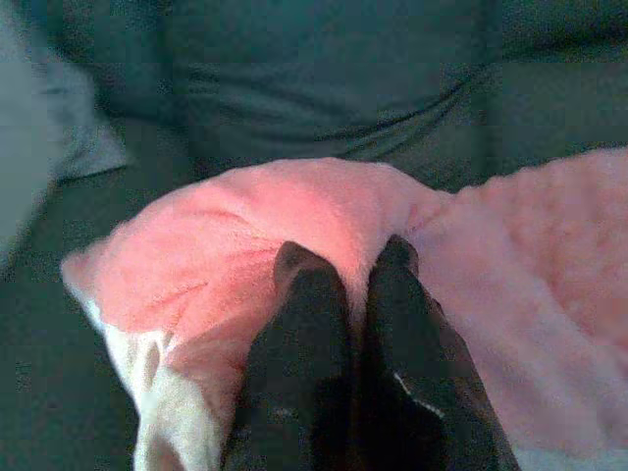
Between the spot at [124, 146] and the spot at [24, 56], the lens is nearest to the spot at [24, 56].
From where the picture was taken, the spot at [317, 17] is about 50 cm away.
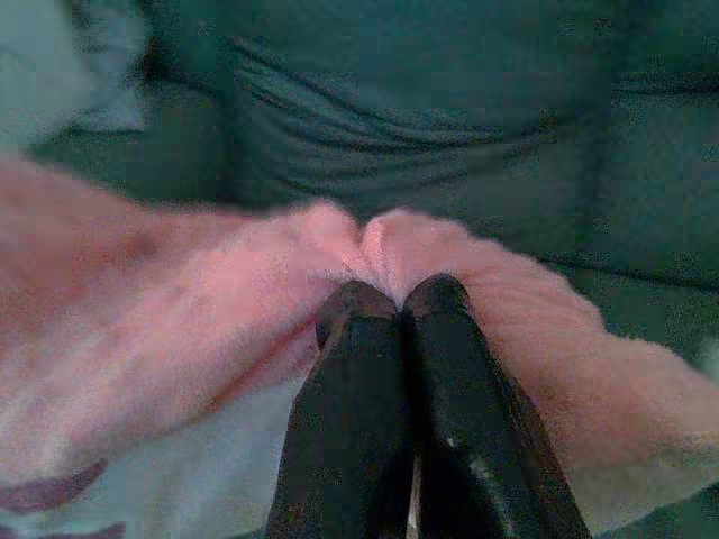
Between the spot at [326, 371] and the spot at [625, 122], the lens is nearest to the spot at [326, 371].
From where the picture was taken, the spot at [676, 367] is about 9 cm away.
